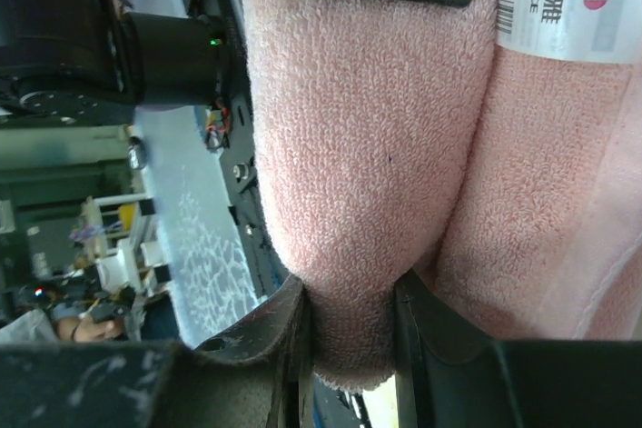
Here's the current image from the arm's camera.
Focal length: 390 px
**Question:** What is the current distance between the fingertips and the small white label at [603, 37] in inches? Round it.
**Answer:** 4

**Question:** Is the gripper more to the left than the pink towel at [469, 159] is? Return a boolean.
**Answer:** true

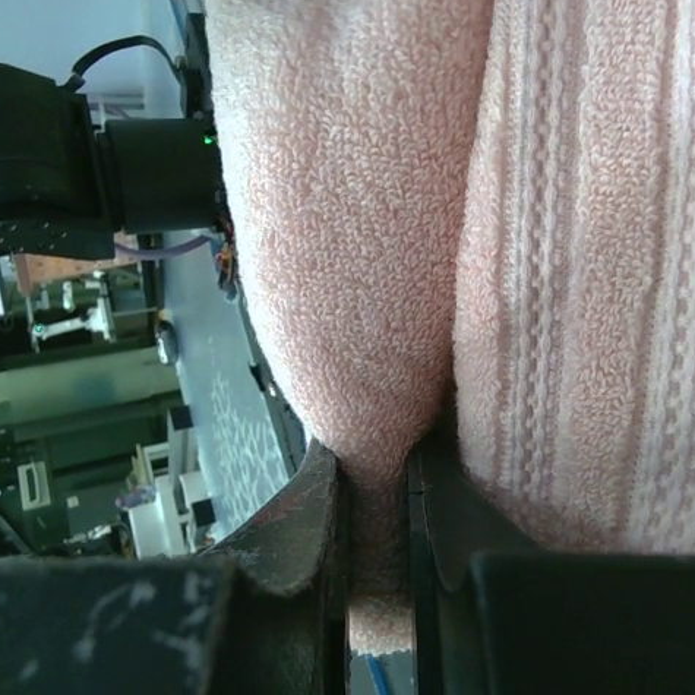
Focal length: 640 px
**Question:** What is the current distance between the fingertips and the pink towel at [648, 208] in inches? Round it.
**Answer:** 3

